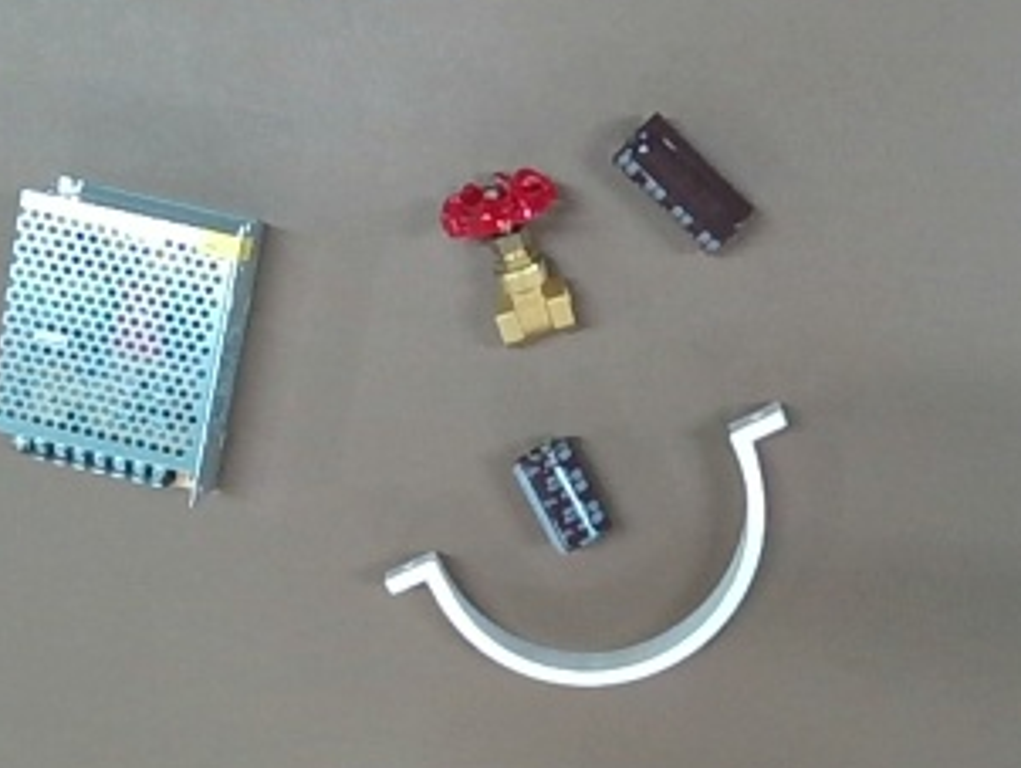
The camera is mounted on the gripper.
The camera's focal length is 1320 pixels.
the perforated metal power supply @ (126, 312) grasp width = 0.105 m.
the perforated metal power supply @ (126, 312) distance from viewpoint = 0.580 m.
